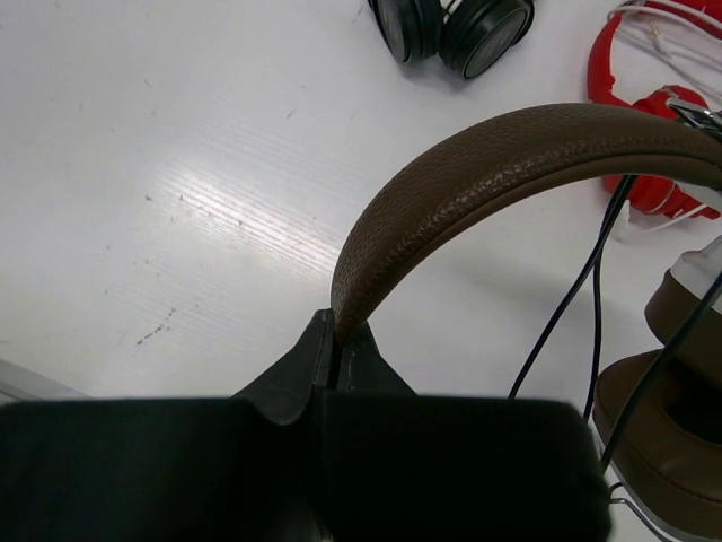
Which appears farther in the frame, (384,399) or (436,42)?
(436,42)

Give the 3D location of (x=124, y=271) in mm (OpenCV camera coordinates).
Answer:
(-185, -3, 345)

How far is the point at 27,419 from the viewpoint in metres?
0.033

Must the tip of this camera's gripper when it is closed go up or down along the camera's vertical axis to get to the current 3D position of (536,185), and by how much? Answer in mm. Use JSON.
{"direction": "up", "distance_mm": 37}

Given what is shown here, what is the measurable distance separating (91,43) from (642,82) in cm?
45.8

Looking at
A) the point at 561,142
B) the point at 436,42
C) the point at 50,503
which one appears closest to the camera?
the point at 50,503

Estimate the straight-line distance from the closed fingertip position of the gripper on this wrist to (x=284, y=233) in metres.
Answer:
0.218

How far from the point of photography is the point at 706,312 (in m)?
0.155

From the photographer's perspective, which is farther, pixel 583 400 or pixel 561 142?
pixel 583 400

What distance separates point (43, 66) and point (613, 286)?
49.6 cm

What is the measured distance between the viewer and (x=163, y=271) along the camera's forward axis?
0.347 metres

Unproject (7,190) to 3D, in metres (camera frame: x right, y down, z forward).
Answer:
(-0.276, -0.066, 0.342)

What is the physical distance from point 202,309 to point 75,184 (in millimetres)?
141

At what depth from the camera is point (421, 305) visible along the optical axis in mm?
359

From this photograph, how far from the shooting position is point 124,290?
345mm

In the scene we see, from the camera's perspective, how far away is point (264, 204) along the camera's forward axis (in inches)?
13.94

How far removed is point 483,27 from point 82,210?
0.330 meters

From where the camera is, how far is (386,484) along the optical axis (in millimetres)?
30

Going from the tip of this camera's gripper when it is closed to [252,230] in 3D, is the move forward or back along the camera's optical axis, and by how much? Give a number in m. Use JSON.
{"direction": "forward", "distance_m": 0.203}

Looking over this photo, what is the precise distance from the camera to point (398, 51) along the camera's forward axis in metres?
0.339

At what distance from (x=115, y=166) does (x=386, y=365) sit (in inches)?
13.25

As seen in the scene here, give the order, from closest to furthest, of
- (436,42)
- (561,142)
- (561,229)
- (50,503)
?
1. (50,503)
2. (561,142)
3. (436,42)
4. (561,229)

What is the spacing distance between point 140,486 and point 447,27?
0.353 metres

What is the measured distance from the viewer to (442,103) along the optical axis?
366 millimetres

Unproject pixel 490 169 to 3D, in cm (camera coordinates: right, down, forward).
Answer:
(2.9, -2.4, 10.0)

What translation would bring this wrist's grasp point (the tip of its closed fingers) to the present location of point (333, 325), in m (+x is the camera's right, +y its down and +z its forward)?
(-0.002, -0.002, -0.023)

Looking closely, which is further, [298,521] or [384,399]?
[298,521]
